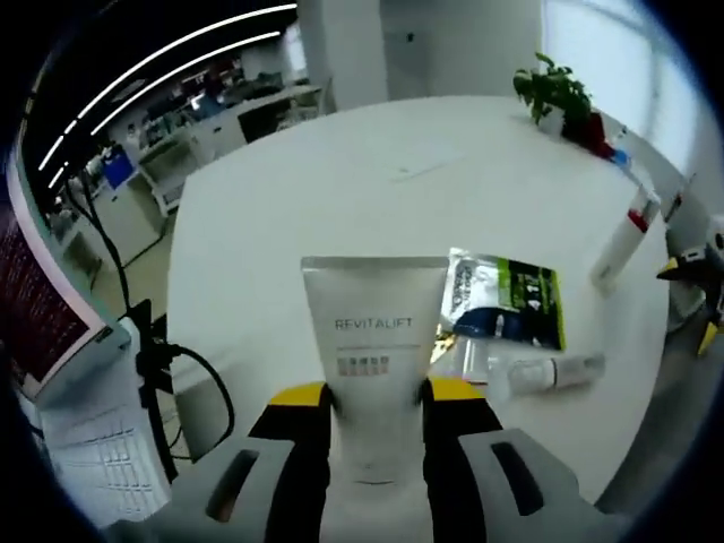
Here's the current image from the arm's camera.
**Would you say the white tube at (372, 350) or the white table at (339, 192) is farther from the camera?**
the white table

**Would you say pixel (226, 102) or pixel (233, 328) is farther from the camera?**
pixel (226, 102)

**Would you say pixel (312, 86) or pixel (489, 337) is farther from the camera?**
pixel (312, 86)

